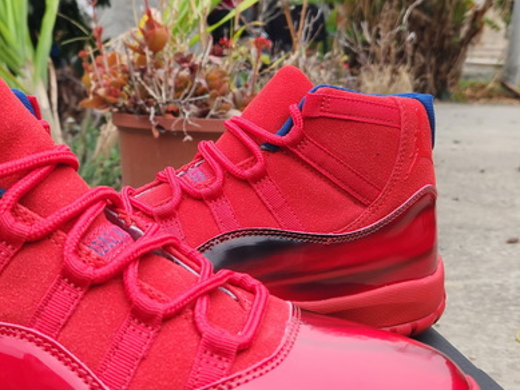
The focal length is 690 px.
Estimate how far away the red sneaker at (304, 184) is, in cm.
46.0
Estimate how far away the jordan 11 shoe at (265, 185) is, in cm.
46.0
